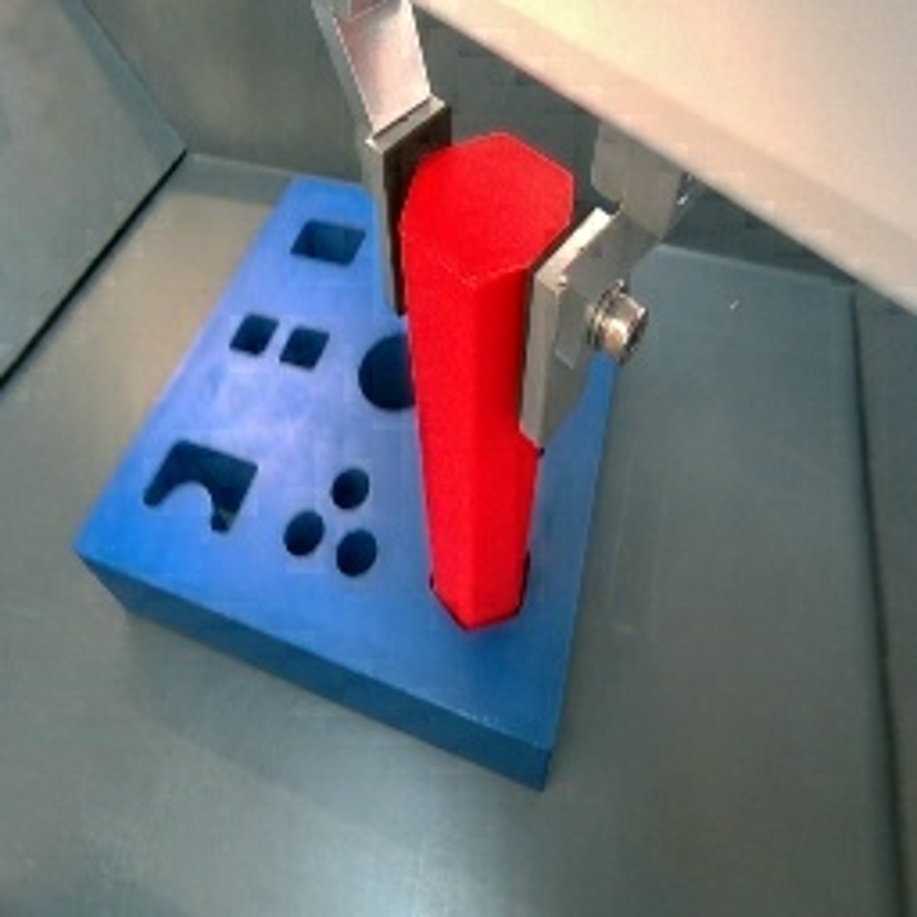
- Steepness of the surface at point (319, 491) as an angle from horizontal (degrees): 1
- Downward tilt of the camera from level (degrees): 53
